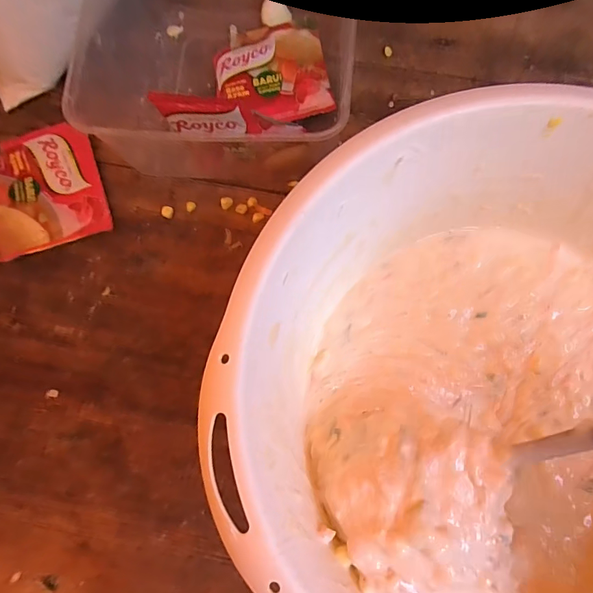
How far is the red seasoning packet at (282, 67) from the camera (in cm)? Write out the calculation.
Opposite edges: (215, 73), (328, 73)
Actual span ≈ 7.6 cm
Span in the image = 328 - 215 = 113 px
Focal length ≈ 420 px
Distance from the camera = focal length × actual span / span in the image = 420 × 7.6 / 113 = 28.2 cm
